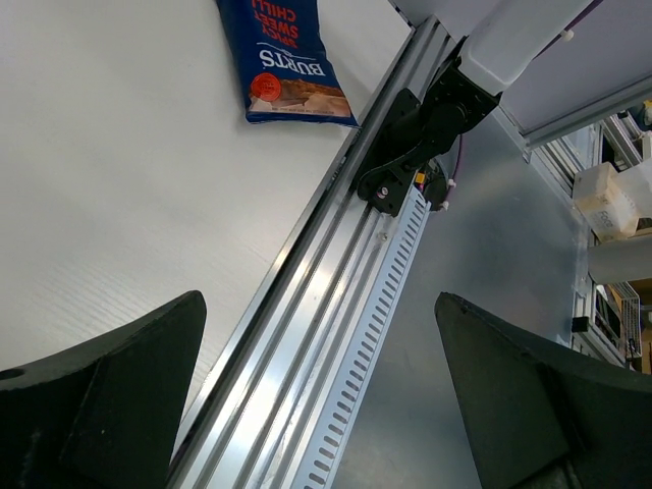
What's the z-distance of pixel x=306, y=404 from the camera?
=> about 14.4 inches
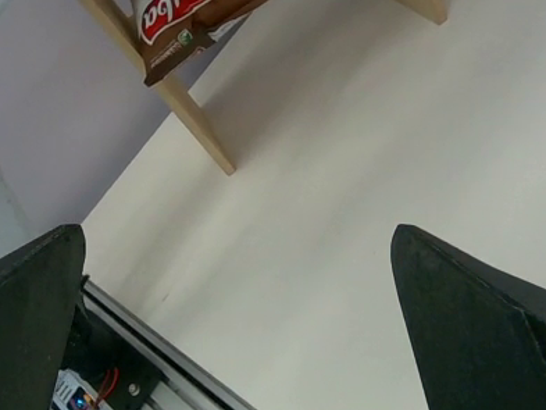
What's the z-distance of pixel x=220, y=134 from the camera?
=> about 35.4 inches
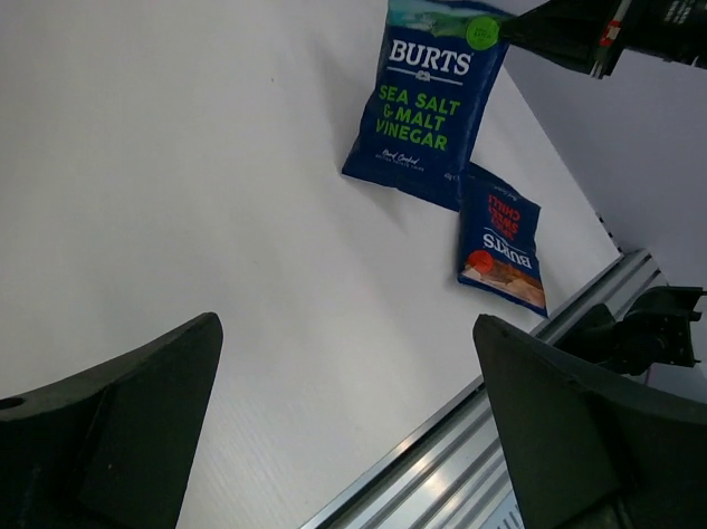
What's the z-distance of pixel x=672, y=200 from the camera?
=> about 27.4 inches
